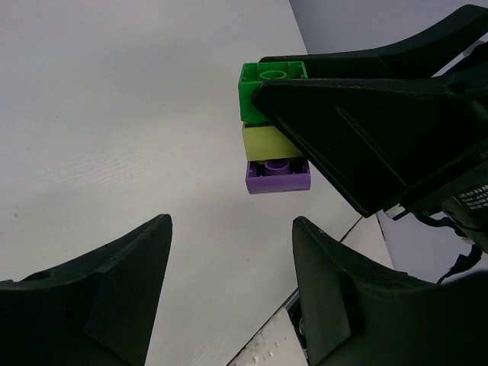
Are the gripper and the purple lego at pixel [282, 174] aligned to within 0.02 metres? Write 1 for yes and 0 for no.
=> 0
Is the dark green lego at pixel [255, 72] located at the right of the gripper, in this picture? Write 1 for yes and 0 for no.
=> 1
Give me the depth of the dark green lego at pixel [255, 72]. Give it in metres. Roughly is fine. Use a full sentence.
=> The distance from the camera to the dark green lego at pixel [255, 72] comes out to 0.15 metres.
